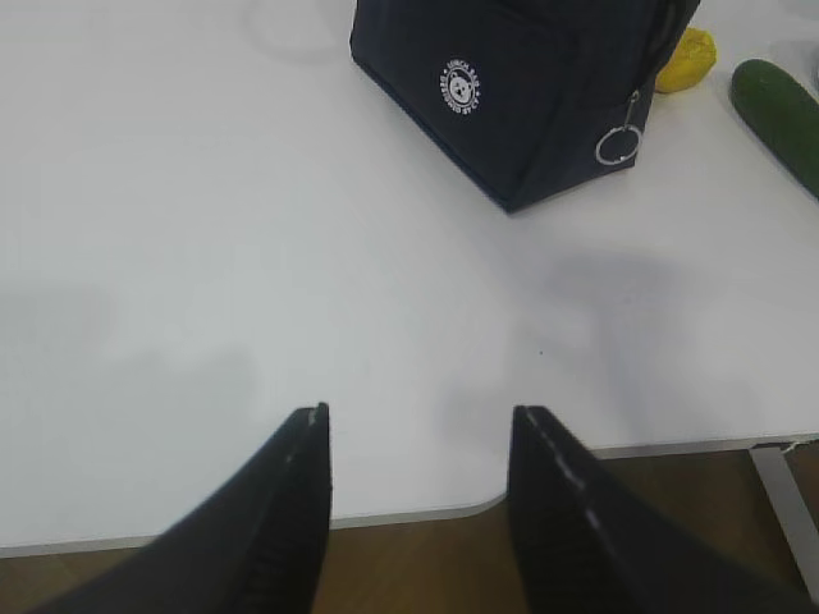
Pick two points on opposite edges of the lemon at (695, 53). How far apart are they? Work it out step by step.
Physical span ≈ 5.4 cm
Endpoints: (671, 92), (709, 32)
Apparent span = √((709 − 671)² + (92 − 32)²) = 71 px
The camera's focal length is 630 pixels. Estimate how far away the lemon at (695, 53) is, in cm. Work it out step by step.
Depth = focal length × physical span / apparent span = 630 × 5.4 / 71 = 47.9 cm
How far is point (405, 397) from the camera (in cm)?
33.0
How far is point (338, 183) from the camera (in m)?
0.421
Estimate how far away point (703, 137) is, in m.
0.475
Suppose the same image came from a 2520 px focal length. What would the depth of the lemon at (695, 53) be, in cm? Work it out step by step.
Depth = focal length × physical span / apparent span = 2520 × 5.4 / 71 = 191.7 cm
